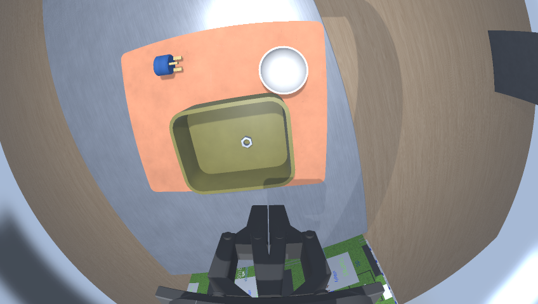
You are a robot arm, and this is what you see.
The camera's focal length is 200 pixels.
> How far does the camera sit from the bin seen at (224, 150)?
394 mm.
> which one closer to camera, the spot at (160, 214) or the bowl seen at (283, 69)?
The bowl seen at (283, 69).
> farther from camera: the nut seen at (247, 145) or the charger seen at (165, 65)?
The nut.
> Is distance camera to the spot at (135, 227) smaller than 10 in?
No.
